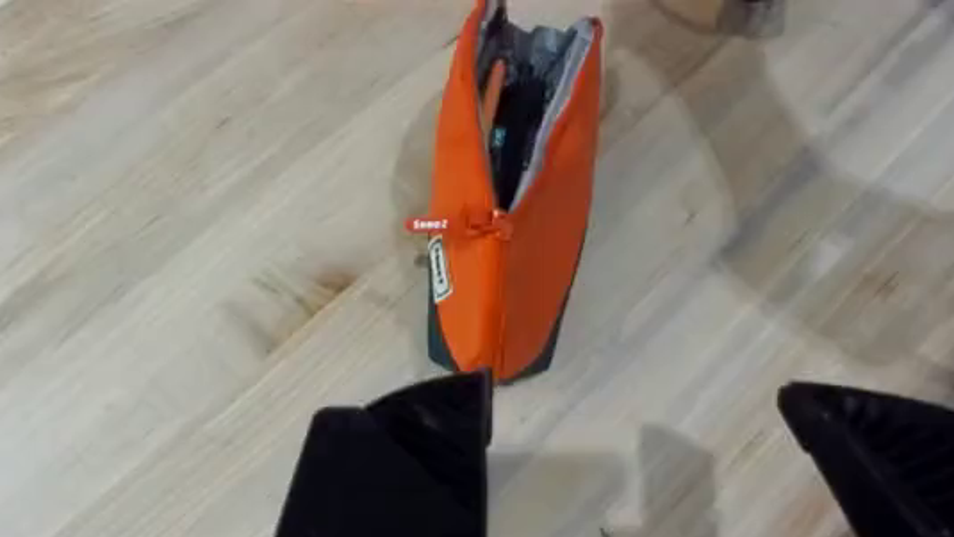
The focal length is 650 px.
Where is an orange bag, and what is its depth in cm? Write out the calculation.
Location: (518, 132)
Edge pixels: (433, 173), (589, 209)
Apparent span = sqrt((589 - 433)^2 + (209 - 173)^2) = 160 px
Actual span: about 9.8 cm
Distance from the camera = focal length * actual span / apparent span = 650 * 9.8 / 160 = 39.8 cm
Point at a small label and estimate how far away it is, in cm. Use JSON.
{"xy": [437, 259], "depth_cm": 38.0}
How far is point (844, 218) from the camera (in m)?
0.454
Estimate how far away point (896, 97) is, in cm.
48.2
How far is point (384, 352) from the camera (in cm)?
41.0
